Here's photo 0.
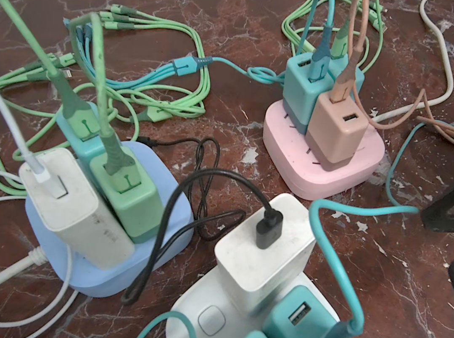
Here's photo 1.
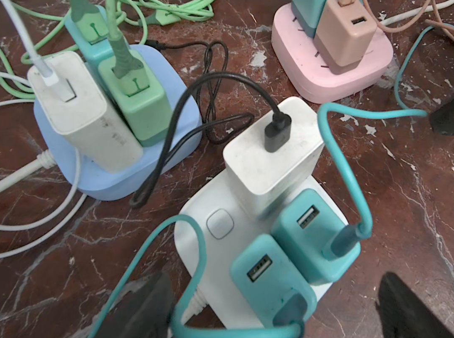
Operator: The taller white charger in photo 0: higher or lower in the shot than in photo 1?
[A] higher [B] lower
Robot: B
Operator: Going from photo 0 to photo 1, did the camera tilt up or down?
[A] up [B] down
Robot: B
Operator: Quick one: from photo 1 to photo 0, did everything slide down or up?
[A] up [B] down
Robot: B
